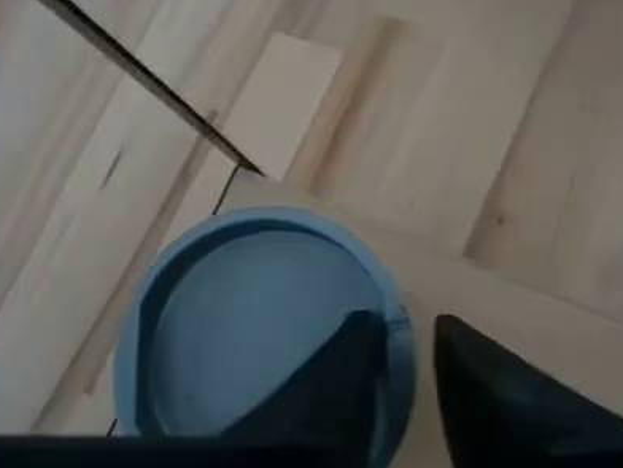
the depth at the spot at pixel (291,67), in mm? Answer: It's roughly 257 millimeters from the lens.
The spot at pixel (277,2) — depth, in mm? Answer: 266 millimeters or so.
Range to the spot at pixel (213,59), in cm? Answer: Around 26.8 centimeters.
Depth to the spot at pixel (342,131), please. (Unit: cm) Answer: The spot at pixel (342,131) sits about 24.4 centimeters away.
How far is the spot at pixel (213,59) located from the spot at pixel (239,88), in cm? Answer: I get 2.2 centimeters.
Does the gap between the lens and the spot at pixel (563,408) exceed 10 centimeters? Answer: No.
